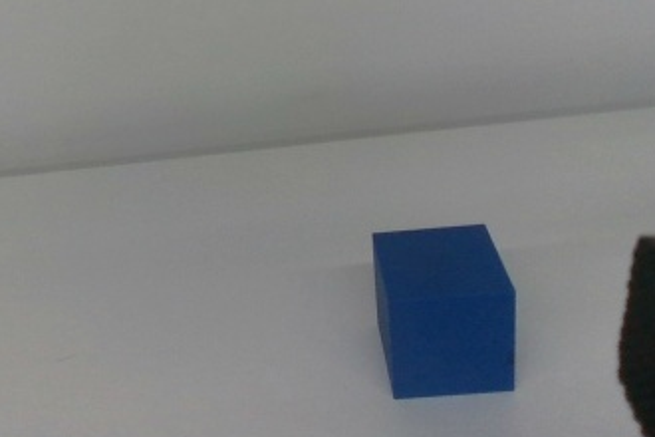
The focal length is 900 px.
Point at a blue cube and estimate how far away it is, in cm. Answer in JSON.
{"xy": [443, 287], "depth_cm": 35.8}
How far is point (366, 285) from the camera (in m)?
0.45
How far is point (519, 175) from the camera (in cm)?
53.1
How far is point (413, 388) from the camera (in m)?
0.37
